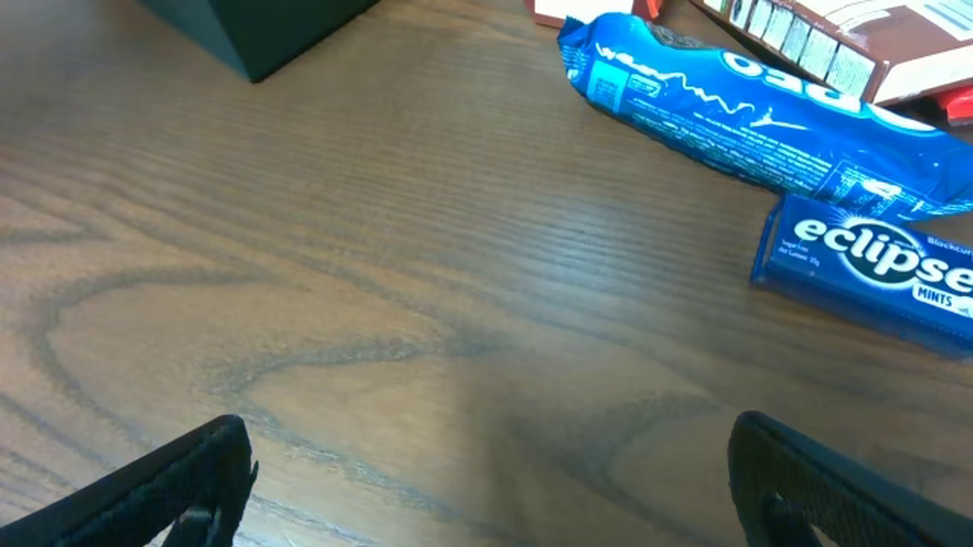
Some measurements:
- How far ahead of the fingertips, in the direction they point, is the blue Oreo pack at (771, 128)?
- 13.4 cm
- I need to line up with the blue Oreo pack at (771, 128). How far sideways?
- Right 11.7 cm
- In the end effector frame, what up/down move lines me up with the blue Oreo pack at (771, 128)?
- Up 4.2 cm
